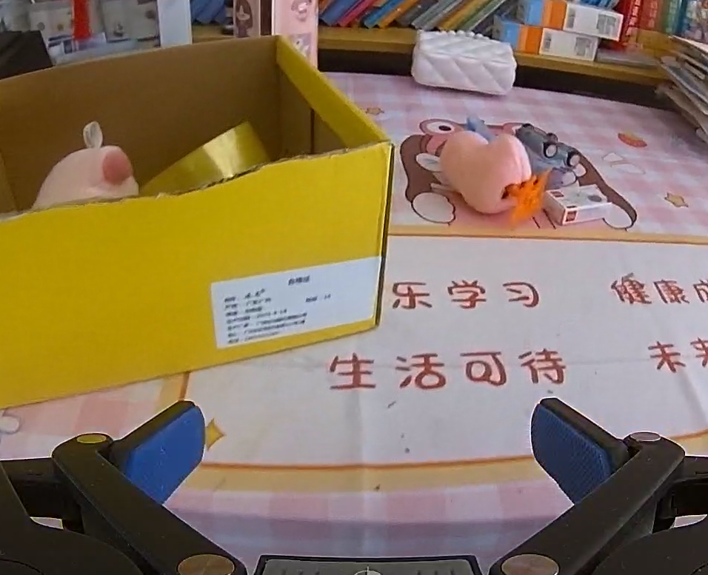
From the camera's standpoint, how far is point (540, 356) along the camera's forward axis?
0.301 metres

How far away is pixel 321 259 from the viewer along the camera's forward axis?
266 millimetres

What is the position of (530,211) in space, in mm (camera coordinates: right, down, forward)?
(133, -57, 399)

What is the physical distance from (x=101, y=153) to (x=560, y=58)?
2.006ft

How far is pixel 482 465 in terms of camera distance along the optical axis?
246 millimetres

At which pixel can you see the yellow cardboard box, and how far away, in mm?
[146,274], 233 mm

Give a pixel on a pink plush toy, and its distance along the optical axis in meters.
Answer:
(89, 177), 0.296 meters

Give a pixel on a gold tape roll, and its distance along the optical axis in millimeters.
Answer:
[212, 158], 309 millimeters

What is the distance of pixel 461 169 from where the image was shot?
40.7 centimetres

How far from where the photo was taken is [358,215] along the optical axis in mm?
258

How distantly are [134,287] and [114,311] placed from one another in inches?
0.66

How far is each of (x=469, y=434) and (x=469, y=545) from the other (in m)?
0.058

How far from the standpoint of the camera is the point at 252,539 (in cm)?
21.6

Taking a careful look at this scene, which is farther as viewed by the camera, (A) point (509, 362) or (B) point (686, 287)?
(B) point (686, 287)

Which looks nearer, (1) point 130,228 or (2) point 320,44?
(1) point 130,228

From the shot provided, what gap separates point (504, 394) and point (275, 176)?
160mm

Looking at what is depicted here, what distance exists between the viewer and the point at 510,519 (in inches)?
8.84

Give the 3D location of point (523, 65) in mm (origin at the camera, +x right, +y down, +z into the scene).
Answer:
(226, -296, 672)

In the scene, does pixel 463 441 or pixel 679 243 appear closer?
pixel 463 441

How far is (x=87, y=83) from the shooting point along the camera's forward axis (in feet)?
1.150
